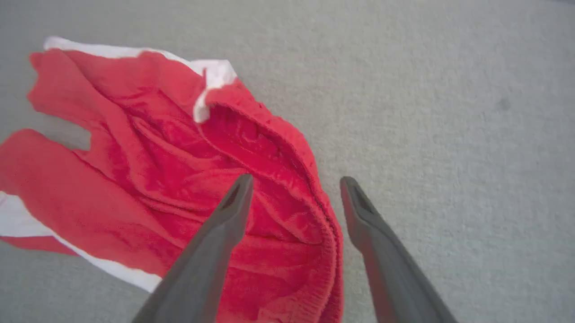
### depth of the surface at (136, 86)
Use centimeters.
That's 19.0 centimeters.

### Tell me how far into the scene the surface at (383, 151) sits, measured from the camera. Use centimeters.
It's 17.3 centimeters away.

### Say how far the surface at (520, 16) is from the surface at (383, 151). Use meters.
Around 0.211 meters.

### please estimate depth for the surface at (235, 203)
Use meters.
That's 0.086 meters.

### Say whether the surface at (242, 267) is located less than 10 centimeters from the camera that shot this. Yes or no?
No

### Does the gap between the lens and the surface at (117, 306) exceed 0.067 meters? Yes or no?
Yes

